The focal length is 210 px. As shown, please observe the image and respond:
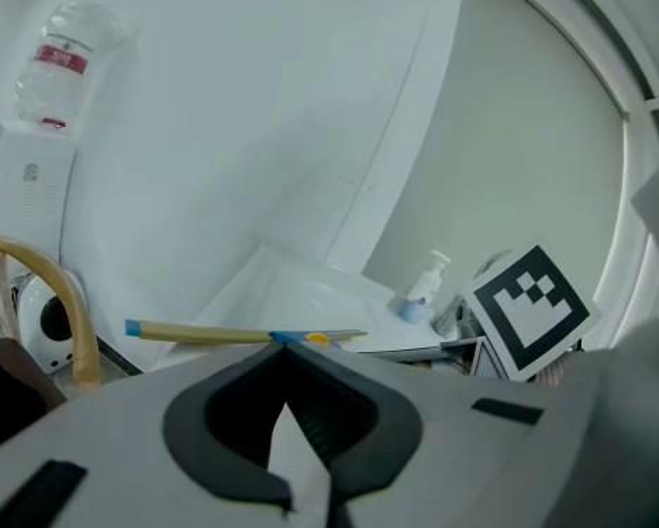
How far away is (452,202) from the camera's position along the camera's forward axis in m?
0.673

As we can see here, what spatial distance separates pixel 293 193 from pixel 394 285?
18.21 inches

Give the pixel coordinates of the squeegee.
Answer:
(240,334)

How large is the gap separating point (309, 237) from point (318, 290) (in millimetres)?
132

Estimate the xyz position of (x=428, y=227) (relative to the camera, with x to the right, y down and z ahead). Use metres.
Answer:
(0.330, -0.115, 0.690)

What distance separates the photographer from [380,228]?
1.695 ft

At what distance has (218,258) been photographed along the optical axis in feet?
1.679

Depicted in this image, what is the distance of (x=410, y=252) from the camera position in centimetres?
70.8

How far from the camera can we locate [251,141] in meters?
0.443

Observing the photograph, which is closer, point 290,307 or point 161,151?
point 290,307

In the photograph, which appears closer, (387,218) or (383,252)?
(387,218)

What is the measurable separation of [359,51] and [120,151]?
765 mm

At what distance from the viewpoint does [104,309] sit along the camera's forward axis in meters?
0.536

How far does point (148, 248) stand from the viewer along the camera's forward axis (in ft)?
1.609

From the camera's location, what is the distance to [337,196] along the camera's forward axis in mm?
492

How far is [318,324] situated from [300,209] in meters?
0.274

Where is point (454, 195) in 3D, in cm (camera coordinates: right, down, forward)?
(42.4, -21.8, 66.8)

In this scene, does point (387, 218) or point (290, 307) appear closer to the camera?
point (290, 307)
